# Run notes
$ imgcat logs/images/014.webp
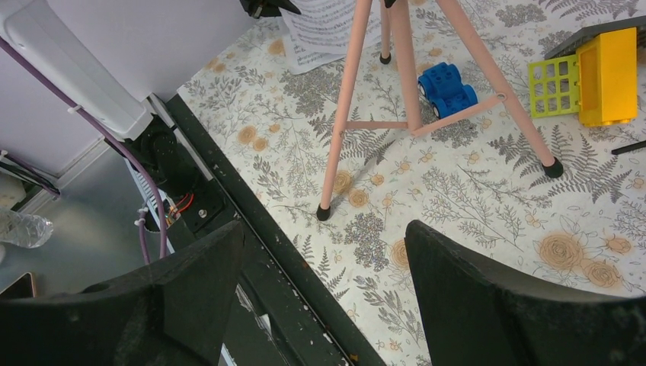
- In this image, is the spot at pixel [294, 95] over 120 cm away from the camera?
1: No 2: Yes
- 1: No
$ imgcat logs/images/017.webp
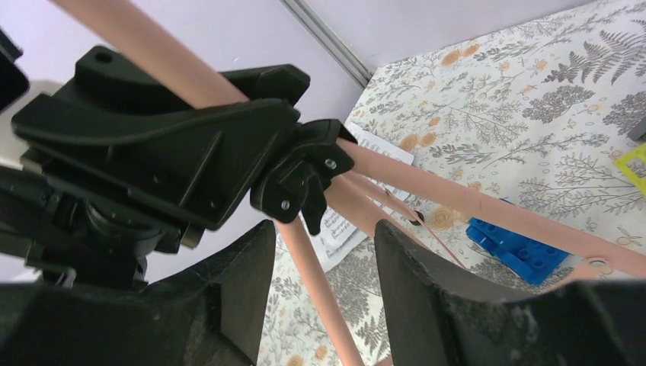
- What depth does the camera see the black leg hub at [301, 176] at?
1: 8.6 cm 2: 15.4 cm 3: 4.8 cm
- 2: 15.4 cm
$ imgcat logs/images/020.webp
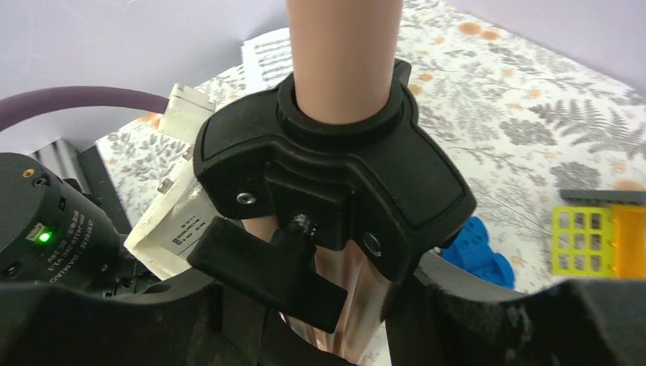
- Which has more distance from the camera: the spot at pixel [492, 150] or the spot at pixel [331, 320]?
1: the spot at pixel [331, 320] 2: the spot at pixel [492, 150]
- 2: the spot at pixel [492, 150]
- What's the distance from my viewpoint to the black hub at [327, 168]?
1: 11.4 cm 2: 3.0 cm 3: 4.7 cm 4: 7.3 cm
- 4: 7.3 cm
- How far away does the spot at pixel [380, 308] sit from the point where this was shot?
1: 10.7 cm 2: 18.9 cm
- 1: 10.7 cm
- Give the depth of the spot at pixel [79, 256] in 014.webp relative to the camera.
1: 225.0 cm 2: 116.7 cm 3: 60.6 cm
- 3: 60.6 cm
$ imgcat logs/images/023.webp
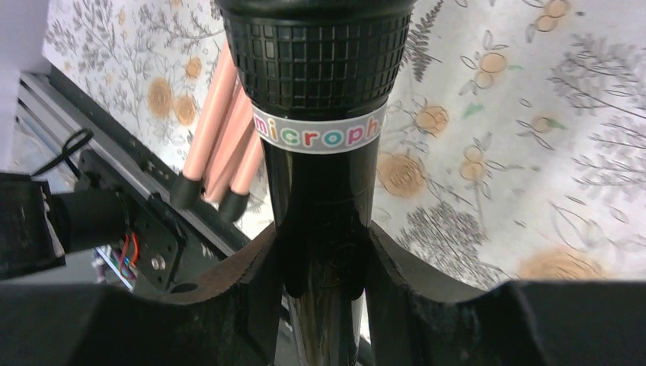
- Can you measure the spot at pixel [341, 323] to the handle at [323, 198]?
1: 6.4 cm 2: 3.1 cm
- 1: 6.4 cm
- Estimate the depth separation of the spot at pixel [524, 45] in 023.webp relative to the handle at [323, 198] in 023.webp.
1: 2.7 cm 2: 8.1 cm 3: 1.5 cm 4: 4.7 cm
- 2: 8.1 cm
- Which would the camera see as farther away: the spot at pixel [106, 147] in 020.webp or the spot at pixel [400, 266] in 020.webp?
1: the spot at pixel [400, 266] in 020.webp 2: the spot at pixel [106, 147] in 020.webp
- 2: the spot at pixel [106, 147] in 020.webp
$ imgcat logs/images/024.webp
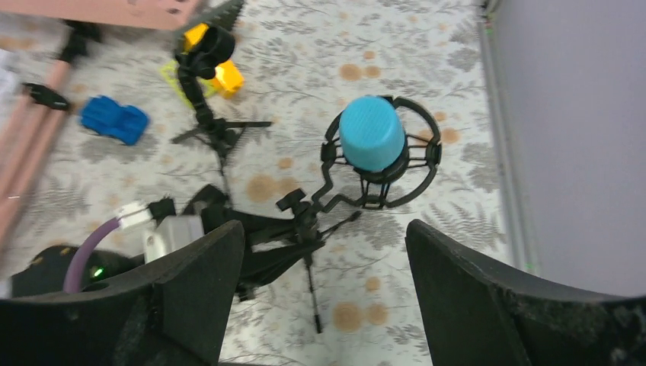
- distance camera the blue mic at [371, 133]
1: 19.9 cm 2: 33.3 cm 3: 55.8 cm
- 1: 19.9 cm
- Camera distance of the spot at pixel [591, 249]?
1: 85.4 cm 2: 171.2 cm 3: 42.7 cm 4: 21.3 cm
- 3: 42.7 cm
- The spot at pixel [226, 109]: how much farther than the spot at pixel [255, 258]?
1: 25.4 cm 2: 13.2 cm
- 1: 25.4 cm
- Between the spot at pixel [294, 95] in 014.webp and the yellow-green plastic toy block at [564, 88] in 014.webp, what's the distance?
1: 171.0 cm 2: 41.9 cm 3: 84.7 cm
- 2: 41.9 cm
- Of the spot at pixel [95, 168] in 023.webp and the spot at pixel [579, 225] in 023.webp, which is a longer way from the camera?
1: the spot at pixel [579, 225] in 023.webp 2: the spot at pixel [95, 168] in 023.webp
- 2: the spot at pixel [95, 168] in 023.webp
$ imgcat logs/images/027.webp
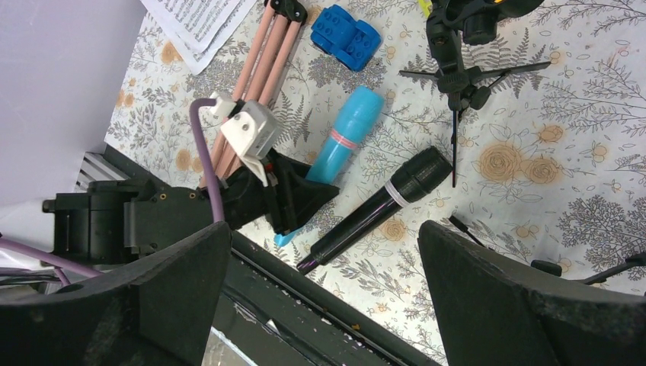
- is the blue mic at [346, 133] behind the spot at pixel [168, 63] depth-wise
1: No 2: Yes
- 1: No
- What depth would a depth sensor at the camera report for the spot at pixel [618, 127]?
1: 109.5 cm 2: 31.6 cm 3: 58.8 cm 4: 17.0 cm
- 2: 31.6 cm
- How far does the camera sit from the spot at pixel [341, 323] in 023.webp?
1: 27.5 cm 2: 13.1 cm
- 2: 13.1 cm
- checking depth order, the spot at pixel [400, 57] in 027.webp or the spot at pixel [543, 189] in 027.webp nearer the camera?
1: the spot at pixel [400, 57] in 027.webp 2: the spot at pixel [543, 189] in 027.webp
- 2: the spot at pixel [543, 189] in 027.webp
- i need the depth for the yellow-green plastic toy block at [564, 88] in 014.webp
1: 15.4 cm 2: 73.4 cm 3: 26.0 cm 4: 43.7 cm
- 4: 43.7 cm
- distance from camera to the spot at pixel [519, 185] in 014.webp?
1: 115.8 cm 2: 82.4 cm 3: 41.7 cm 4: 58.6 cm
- 3: 41.7 cm
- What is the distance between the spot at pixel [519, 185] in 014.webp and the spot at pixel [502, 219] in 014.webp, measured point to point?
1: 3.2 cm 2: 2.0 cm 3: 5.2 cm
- 3: 5.2 cm
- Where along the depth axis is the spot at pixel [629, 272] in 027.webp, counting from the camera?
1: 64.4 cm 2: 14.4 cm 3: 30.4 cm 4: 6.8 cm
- 3: 30.4 cm
